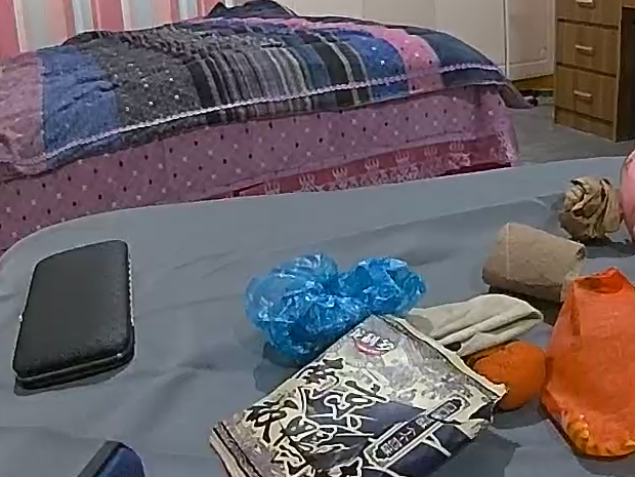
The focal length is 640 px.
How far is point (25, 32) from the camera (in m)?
2.435
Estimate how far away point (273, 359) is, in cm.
35.5
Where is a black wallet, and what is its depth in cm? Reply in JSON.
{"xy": [78, 309], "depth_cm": 38.3}
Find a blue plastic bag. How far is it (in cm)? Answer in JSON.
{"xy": [305, 305], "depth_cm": 33.7}
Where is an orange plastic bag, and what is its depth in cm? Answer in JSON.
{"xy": [606, 379], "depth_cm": 30.3}
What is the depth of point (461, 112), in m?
1.389
